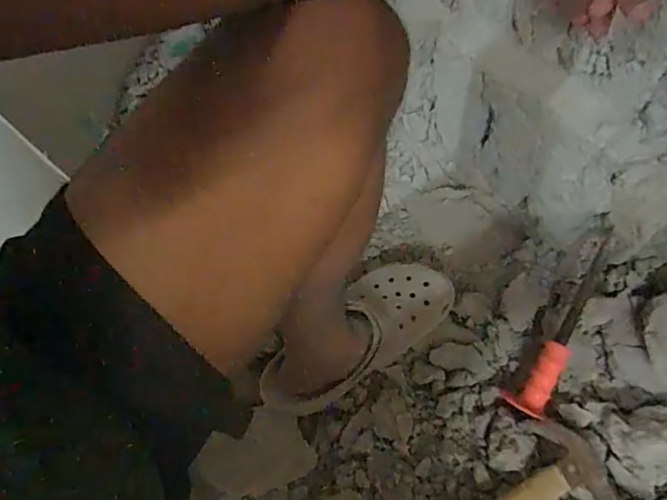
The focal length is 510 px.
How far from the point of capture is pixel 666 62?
1.568 ft

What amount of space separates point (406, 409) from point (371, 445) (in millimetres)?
63

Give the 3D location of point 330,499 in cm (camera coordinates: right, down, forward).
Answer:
(-0.3, 29.5, 60.3)

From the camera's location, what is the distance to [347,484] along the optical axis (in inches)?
24.03

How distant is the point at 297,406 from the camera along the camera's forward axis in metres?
0.64

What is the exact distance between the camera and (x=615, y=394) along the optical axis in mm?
662

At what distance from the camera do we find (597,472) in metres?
0.57

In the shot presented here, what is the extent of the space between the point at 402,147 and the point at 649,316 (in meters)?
0.44

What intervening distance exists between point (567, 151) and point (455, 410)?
0.34 metres

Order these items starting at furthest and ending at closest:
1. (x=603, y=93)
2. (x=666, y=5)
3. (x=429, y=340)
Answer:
1. (x=429, y=340)
2. (x=603, y=93)
3. (x=666, y=5)

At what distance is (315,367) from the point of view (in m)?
0.64

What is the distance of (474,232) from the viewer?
2.563 feet

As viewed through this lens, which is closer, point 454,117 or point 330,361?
point 330,361

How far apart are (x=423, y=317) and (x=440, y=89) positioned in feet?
1.21

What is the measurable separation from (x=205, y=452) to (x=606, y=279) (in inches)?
22.52

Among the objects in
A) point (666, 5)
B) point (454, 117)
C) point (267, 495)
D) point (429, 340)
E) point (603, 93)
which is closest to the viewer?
point (666, 5)

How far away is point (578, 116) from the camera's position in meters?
0.57

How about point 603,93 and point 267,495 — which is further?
point 267,495

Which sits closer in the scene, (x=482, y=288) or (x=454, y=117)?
(x=482, y=288)

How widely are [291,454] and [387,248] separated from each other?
332 millimetres

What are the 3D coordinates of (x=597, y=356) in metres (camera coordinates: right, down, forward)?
(0.345, 0.139, 0.665)

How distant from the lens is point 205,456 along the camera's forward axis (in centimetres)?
61.9

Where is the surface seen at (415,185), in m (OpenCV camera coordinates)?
(0.135, -0.107, 0.838)
